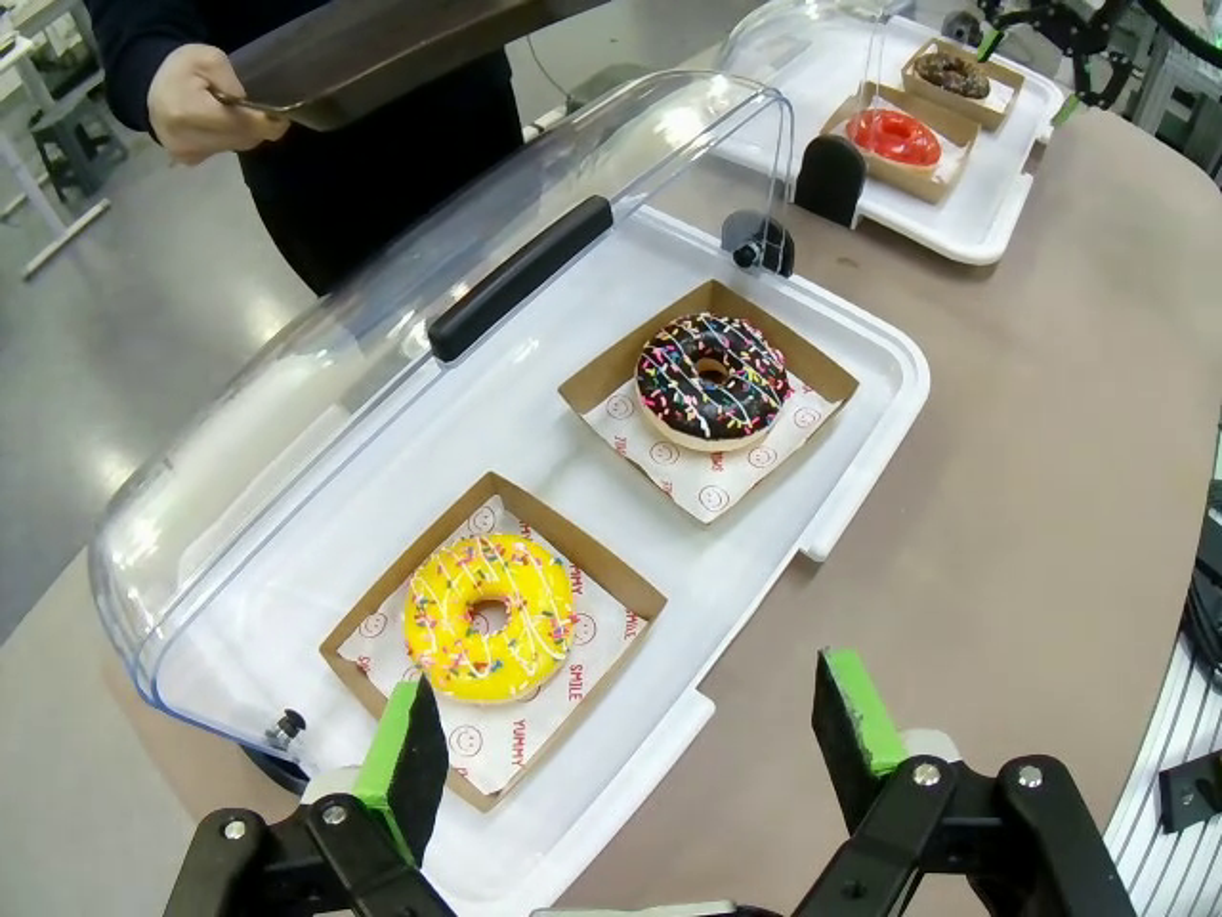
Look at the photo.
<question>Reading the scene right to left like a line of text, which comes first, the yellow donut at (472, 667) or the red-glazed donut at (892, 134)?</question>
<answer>the red-glazed donut</answer>
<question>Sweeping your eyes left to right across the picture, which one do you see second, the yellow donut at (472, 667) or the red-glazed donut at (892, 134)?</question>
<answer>the red-glazed donut</answer>
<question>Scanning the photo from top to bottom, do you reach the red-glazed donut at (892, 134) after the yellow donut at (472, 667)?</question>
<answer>no</answer>
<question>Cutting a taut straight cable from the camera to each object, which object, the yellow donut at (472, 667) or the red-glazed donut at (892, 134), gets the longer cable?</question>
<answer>the red-glazed donut</answer>
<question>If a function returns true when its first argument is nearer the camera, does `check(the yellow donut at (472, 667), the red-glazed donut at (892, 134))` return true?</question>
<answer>yes</answer>
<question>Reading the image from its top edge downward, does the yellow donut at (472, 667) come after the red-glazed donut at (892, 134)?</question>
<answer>yes</answer>
